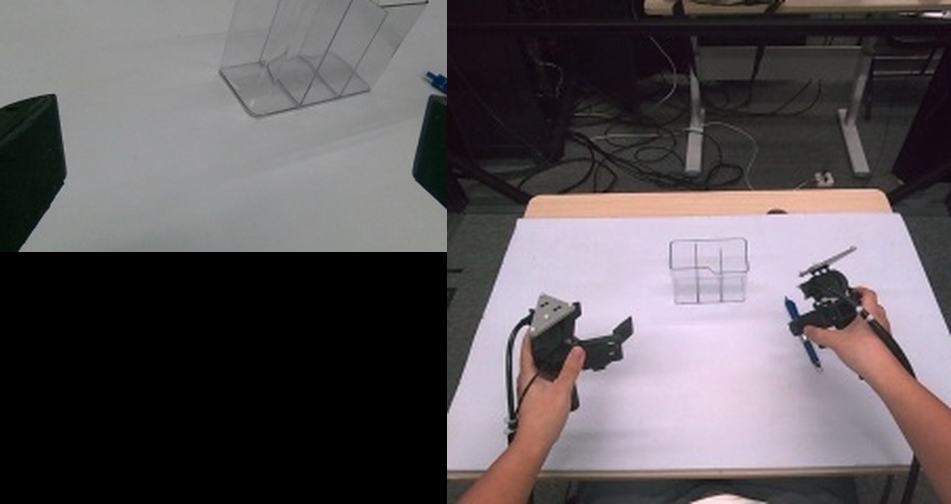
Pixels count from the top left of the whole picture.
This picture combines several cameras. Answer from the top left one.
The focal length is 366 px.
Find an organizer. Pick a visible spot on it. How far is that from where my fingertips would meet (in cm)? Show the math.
Where the fingertips would meet: at (247, 111), depth ~ 11.2 cm
Organizer: at (316, 29), depth ~ 22.3 cm
Ahead = object depth - fingertip depth = 22.3 - 11.2 = 11.1 cm
Right of the fingertips ~ 5.2 cm
Down from the fingertips ~ -4.8 cm
Straight-line distance = sqrt(ahead**2 + right**2 + down**2) = sqrt(11.1**2 + 5.2**2 + (-4.8)**2) = 13.2 cm
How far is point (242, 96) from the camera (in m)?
0.271
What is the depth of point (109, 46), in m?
0.296
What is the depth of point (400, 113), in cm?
30.4
